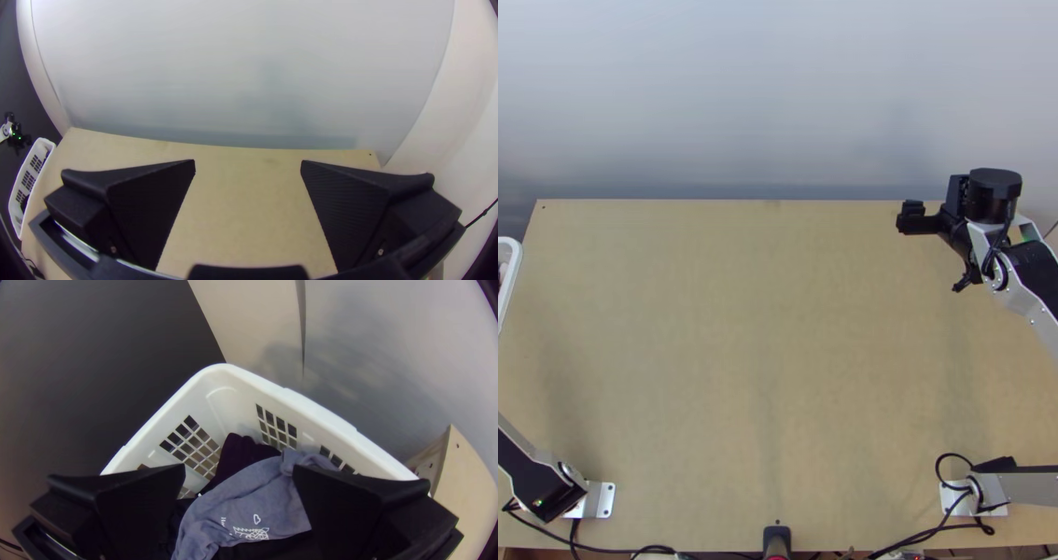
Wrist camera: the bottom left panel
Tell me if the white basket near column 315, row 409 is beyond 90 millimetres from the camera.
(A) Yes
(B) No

A

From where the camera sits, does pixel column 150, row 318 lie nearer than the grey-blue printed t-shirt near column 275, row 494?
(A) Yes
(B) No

B

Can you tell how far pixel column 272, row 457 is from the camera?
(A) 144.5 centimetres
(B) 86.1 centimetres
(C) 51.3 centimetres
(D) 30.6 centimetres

D

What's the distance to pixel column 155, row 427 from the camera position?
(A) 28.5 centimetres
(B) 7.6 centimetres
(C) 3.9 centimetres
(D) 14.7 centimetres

A

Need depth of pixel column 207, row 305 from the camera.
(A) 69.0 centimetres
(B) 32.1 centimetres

A

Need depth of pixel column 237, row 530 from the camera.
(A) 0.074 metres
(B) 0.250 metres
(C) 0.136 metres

B

